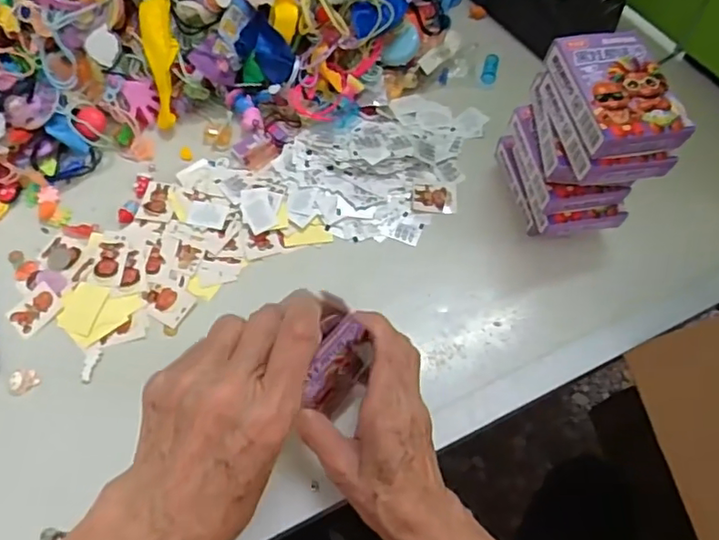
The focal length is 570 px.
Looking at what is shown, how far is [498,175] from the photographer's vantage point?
20.45 inches

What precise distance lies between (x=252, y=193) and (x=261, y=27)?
15.2cm

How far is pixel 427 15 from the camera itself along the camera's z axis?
1.853 ft

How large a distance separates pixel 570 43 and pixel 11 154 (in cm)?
46.3

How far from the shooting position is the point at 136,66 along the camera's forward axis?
1.702 feet

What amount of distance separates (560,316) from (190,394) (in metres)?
0.327

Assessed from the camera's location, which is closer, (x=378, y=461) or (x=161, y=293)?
(x=378, y=461)

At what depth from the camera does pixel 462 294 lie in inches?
18.76

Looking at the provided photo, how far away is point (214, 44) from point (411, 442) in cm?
37.6

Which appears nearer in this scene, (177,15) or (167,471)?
(167,471)

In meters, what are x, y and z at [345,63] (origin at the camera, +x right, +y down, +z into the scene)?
(-0.013, -0.193, 0.538)

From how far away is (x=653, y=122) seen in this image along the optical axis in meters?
0.378

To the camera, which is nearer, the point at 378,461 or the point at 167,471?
the point at 167,471

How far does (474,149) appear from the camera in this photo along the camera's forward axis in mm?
532

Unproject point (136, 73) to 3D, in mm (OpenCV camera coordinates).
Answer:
(-203, -179, 520)

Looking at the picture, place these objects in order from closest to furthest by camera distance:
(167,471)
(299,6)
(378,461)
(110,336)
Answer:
(167,471)
(378,461)
(110,336)
(299,6)

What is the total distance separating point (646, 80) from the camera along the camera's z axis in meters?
0.394

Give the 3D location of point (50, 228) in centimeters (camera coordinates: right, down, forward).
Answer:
(-26.4, -3.5, 48.6)

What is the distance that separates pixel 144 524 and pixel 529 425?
943 mm

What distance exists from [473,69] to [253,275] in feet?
0.972

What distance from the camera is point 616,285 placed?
0.480 m

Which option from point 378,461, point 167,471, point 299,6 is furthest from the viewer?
point 299,6

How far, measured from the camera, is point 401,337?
1.241ft
